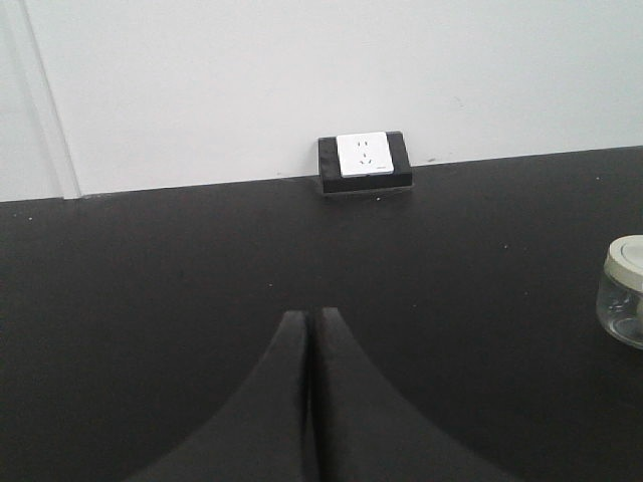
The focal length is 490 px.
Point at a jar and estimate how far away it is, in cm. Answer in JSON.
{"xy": [619, 301], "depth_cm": 42.7}
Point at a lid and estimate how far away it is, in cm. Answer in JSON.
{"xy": [624, 263], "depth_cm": 41.5}
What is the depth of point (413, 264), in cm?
59.1
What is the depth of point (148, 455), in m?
0.377
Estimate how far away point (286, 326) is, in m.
0.109
